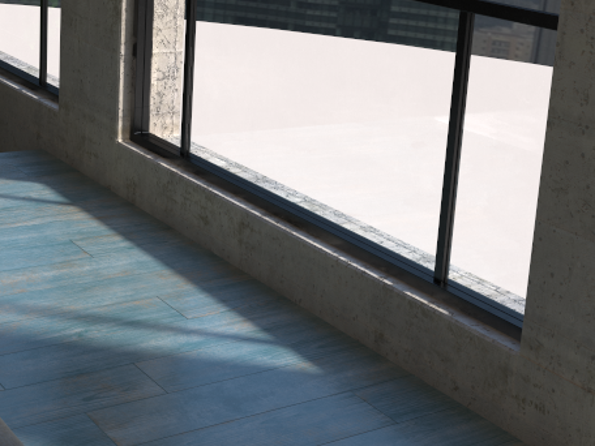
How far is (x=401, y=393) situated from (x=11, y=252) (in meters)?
1.22

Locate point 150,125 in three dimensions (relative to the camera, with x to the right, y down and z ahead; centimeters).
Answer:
(-46, -31, 361)

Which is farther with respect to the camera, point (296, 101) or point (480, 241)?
point (296, 101)

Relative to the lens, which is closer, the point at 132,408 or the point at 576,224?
the point at 576,224

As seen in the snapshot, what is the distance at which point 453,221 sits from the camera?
8.20 ft

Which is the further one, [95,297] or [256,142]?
[256,142]

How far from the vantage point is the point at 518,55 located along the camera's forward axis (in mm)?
2276

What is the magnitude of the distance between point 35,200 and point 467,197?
1.63 meters

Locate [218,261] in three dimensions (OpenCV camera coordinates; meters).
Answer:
(-0.22, 0.10, 3.17)

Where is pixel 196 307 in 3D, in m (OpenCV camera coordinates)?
(-0.25, 0.20, 2.85)

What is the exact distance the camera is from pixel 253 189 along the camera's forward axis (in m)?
3.14

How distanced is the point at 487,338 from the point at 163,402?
0.66 meters

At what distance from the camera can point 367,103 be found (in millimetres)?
2696

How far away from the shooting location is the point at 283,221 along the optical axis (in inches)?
118

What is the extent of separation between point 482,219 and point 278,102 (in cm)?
78

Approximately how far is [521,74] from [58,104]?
2.25 m

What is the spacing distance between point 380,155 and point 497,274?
44cm

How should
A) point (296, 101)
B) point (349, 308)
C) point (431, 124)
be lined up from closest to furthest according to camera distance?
point (431, 124) → point (349, 308) → point (296, 101)

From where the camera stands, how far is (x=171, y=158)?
3.47 metres

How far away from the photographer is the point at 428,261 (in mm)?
2586

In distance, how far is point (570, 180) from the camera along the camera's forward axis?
2115 mm

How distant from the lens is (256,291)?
9.77 ft

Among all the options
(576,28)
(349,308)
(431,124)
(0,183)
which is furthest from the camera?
(0,183)
